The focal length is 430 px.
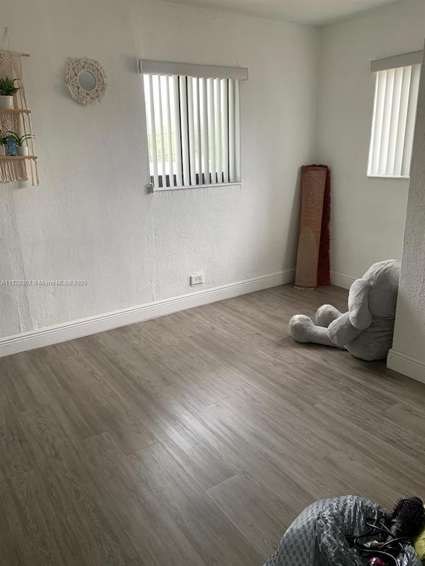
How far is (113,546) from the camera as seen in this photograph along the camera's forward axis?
1536 millimetres

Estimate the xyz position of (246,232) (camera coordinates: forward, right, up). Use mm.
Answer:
(4070, 316, 476)

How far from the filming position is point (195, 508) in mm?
1691

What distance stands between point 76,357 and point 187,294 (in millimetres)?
1197

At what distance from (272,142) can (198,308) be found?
5.56 ft

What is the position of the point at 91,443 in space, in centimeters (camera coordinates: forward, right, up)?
(208, -58, -77)

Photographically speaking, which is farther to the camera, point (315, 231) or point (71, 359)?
point (315, 231)

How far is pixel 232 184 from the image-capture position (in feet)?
12.7

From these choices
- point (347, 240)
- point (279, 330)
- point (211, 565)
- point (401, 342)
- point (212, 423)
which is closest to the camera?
point (211, 565)

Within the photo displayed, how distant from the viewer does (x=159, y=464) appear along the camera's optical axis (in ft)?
6.36

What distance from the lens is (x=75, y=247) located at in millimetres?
3158

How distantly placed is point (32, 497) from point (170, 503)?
0.57 m

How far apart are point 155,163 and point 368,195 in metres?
1.93

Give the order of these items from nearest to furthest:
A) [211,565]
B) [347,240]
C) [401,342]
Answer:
[211,565]
[401,342]
[347,240]

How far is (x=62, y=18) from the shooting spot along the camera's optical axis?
280cm

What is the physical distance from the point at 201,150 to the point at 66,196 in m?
1.21

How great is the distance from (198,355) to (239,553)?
5.03 feet

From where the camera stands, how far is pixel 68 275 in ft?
10.4

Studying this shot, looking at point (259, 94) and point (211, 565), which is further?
point (259, 94)

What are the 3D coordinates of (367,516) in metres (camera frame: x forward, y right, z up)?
(1.34, 0.48, -0.72)

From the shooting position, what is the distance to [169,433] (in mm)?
2143

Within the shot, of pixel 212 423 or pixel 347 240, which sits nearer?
pixel 212 423

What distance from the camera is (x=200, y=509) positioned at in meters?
1.69
